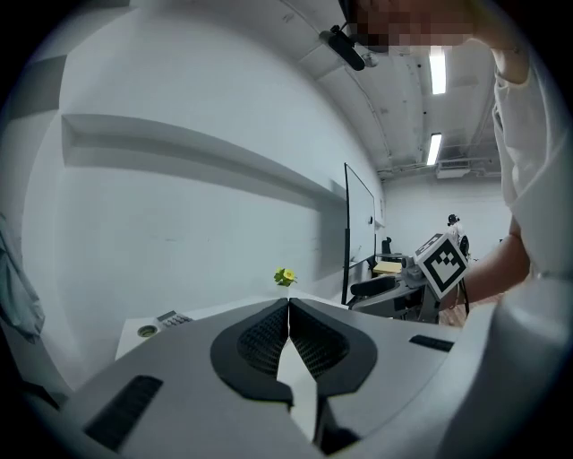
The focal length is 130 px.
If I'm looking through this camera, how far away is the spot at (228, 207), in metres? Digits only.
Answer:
0.699
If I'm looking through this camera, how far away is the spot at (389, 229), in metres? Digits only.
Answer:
4.179
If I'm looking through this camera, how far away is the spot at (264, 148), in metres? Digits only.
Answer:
0.697
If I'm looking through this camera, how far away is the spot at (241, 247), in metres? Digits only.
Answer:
0.741
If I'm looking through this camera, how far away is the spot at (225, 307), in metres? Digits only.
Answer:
0.510
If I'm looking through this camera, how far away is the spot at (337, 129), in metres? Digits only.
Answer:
1.585
